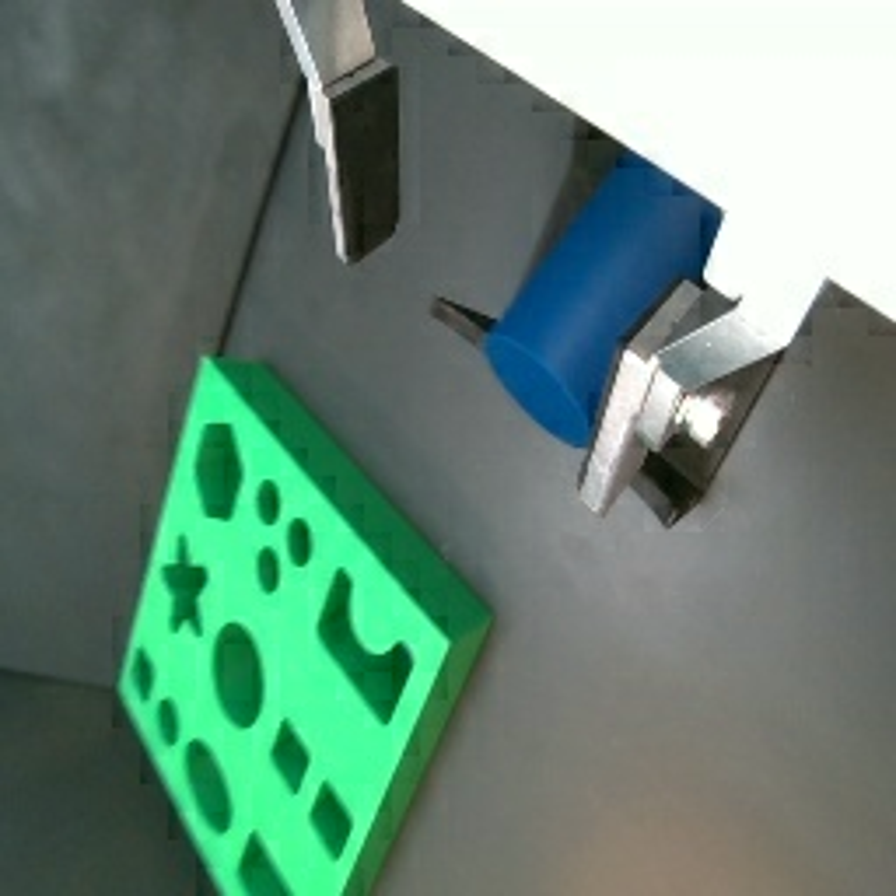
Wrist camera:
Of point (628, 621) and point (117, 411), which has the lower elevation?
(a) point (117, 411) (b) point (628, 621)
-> (b) point (628, 621)
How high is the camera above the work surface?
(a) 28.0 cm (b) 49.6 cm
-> (a) 28.0 cm
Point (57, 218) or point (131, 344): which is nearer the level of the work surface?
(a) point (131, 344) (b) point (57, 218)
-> (a) point (131, 344)
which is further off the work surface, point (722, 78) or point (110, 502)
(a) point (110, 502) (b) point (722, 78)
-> (b) point (722, 78)
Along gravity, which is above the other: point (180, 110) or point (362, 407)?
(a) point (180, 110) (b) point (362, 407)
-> (a) point (180, 110)
